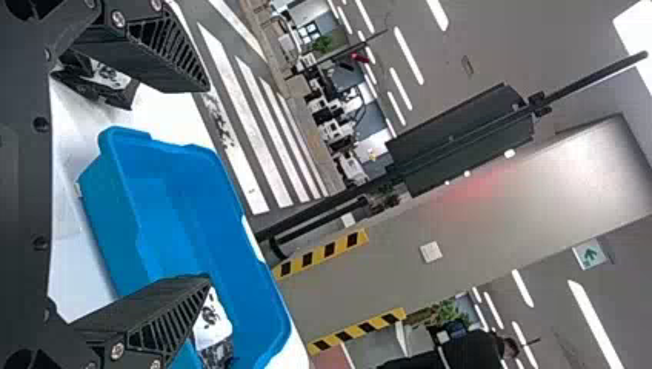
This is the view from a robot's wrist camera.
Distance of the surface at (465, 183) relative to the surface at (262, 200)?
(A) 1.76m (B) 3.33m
A
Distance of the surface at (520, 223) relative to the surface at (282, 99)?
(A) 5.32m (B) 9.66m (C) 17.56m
A
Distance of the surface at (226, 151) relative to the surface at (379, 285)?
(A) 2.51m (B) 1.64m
B
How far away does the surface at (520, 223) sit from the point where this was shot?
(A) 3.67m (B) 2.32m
B
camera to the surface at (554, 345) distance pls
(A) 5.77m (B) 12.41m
A
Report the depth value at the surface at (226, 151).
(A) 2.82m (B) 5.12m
A
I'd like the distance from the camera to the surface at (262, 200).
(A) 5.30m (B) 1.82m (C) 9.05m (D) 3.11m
D
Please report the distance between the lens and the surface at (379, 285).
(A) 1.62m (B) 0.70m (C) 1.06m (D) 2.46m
D
